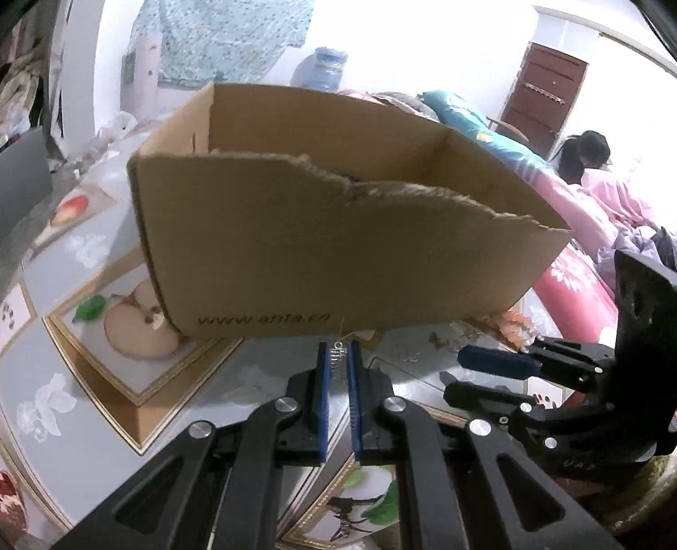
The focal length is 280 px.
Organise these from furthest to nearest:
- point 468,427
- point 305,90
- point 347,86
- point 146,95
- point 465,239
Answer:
point 347,86 → point 146,95 → point 305,90 → point 465,239 → point 468,427

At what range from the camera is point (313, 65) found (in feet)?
5.260

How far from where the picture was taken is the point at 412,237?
4.87 inches

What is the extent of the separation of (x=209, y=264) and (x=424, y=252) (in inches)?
4.03

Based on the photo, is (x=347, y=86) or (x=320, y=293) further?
(x=347, y=86)

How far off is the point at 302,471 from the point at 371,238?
0.392 ft

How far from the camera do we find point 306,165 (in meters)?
0.086

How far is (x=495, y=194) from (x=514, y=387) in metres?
0.197

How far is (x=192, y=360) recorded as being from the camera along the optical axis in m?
0.137

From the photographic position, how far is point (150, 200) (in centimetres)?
7.8

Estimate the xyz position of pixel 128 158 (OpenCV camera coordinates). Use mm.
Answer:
(-290, -165, 272)

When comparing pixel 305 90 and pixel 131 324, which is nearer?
pixel 131 324

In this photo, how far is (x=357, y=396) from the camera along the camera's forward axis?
0.268 ft

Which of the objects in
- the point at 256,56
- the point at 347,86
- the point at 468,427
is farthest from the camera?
the point at 347,86

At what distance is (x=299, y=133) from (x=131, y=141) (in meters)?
0.299

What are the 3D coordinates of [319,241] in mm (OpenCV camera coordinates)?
(-8, -14, 113)

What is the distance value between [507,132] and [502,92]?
3.372 ft

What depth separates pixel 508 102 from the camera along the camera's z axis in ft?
7.190

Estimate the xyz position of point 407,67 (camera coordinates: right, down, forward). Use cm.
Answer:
(59.6, -178.7, 180.7)

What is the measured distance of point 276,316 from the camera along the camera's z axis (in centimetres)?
14.7

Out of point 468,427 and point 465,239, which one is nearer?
point 468,427

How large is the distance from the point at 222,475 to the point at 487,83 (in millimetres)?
3261

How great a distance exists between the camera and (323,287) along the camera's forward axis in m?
0.138
